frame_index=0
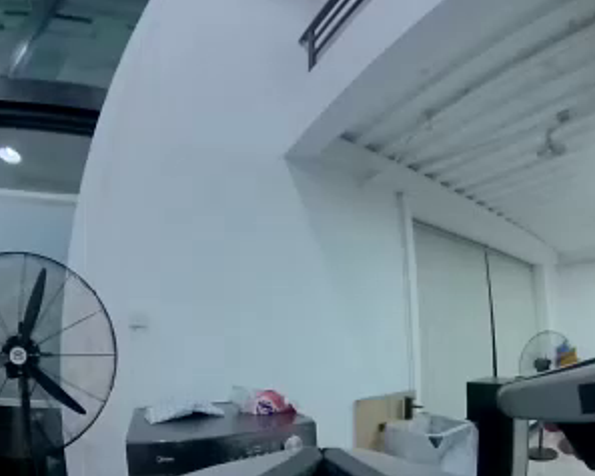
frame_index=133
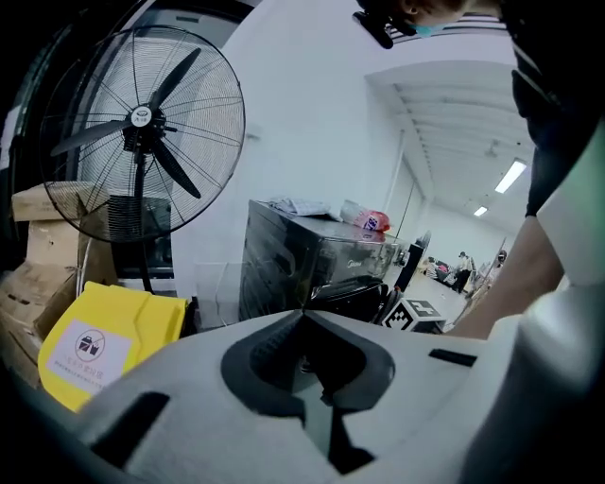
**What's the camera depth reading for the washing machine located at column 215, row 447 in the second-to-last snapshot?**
72 centimetres.

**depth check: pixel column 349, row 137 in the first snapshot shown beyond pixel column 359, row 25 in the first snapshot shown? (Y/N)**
Y

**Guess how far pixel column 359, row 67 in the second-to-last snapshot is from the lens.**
It's roughly 157 centimetres from the lens.

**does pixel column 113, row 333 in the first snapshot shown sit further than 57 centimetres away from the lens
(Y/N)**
Y

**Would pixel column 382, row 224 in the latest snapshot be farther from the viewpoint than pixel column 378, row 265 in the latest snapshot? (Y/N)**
Y

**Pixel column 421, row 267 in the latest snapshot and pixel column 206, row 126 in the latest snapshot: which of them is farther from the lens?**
Pixel column 421, row 267 in the latest snapshot sits farther back.

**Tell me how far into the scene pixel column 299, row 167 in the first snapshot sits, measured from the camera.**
Depth: 221 centimetres.

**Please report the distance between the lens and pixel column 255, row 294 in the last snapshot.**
Close to 49 centimetres.

